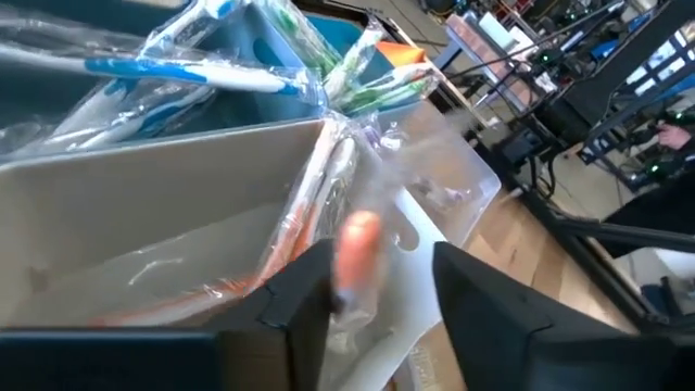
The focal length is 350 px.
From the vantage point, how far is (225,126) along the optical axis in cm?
28.0

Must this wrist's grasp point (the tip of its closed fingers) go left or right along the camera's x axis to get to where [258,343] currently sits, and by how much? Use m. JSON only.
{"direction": "left", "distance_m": 0.022}

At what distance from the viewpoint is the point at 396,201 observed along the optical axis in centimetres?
23.0

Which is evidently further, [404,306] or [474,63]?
[474,63]

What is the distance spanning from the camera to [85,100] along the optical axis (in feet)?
0.595

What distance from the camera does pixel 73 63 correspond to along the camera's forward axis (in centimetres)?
17.9

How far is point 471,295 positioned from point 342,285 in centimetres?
3.8

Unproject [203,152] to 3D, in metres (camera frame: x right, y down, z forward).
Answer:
(-0.066, -0.021, 0.159)

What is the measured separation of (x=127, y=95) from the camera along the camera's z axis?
19.5 cm

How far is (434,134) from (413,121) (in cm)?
3.0

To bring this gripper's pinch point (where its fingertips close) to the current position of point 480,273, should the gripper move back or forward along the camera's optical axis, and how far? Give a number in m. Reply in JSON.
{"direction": "back", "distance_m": 0.030}

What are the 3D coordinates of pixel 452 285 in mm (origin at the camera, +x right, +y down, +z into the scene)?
(26, 22, 88)

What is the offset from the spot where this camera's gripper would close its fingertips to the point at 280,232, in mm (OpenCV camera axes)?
(-45, -1, 69)

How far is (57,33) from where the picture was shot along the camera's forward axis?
0.176 metres

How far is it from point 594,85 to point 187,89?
0.552m

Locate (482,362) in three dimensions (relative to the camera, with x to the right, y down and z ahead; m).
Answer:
(0.028, 0.035, 0.074)

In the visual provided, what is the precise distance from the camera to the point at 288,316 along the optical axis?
0.062 meters

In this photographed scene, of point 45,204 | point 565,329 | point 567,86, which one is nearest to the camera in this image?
point 565,329

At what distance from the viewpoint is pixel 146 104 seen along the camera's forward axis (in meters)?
0.201

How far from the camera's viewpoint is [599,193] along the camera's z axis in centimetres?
388.0

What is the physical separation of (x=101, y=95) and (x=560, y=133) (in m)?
0.578

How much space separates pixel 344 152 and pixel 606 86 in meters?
0.495

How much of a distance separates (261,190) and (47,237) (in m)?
0.112

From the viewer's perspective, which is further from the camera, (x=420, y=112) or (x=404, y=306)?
(x=420, y=112)

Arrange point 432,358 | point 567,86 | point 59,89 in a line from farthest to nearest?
point 567,86, point 432,358, point 59,89

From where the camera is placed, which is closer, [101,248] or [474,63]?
[101,248]

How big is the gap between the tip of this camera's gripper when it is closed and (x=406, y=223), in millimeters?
122
